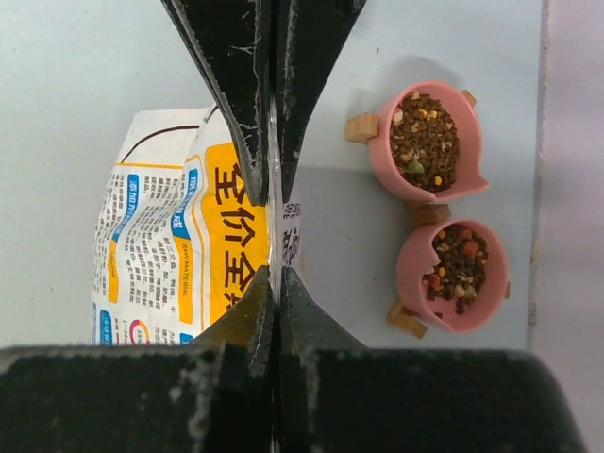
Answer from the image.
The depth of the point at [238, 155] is 4.8 in.
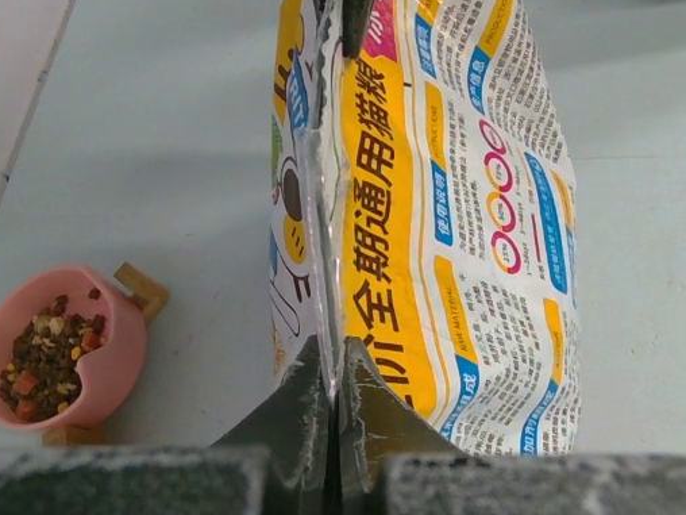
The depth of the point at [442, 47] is 10.0 in.
